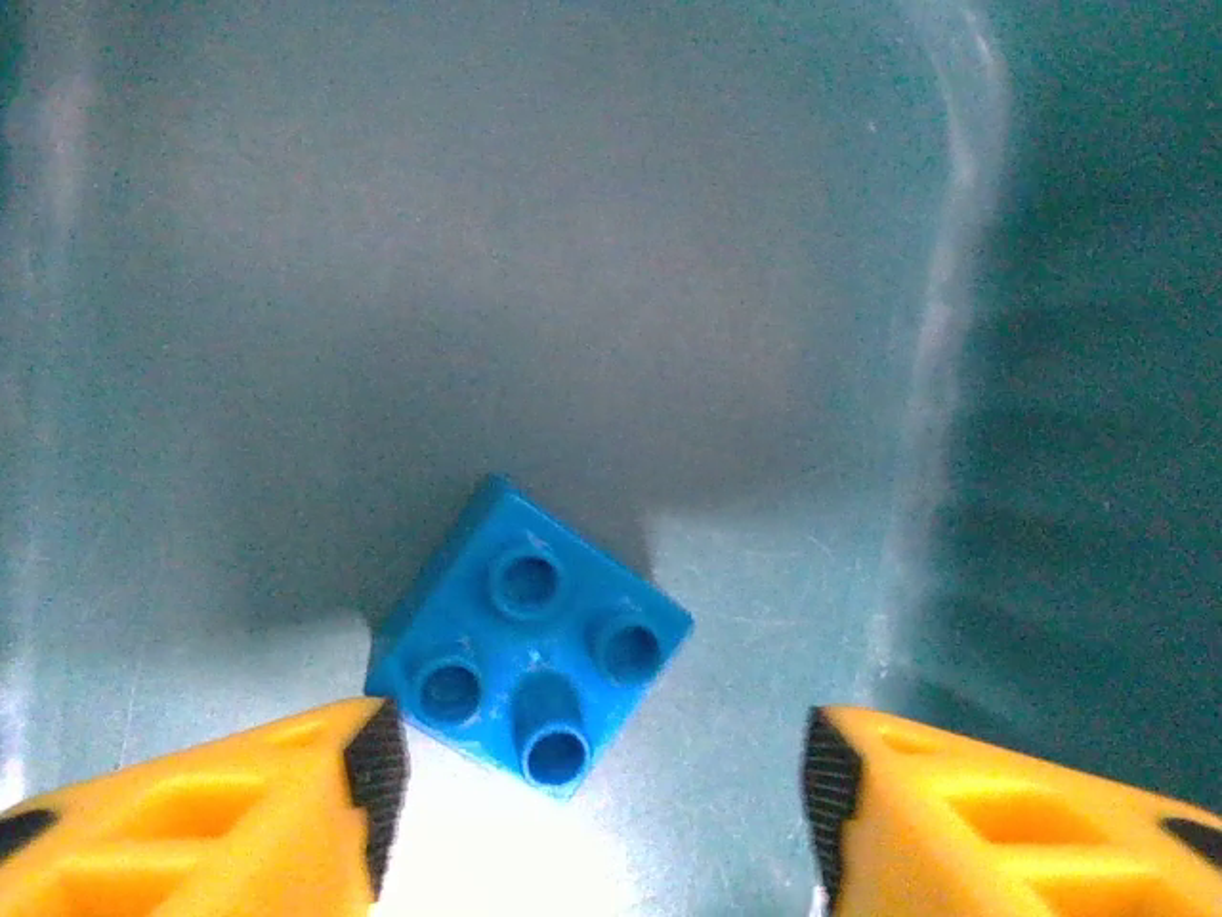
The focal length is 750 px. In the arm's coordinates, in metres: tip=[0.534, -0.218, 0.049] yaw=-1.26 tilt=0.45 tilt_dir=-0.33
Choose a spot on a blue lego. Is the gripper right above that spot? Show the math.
Blue lego: pixel (524, 644)
Spot straight below the gripper: (599, 731)
Gap right in the image ≈ -0.010 m
Gap up in the image ≈ 0.012 m
Image right, in the arm's axes = (cos(yaw), sin(yaw)) = (cos(-1.26), sin(-1.26)) = (0.306, -0.952)
Image up, in the arm's axes = (-sin(yaw), cos(yaw)) = (0.952, 0.306)
Move = gap right × image right + gap up × image up = -0.010 × (0.306, -0.952) + 0.012 × (0.952, 0.306) = (0.008, 0.013) m
New position = tip + move = (0.534, -0.218) + (0.008, 0.013) = (0.542, -0.205) m
Length of the move = √(0.008² + 0.013²) = 0.015 m
Lined up (within 0.02 m)? 0.015 < 0.02, so yes
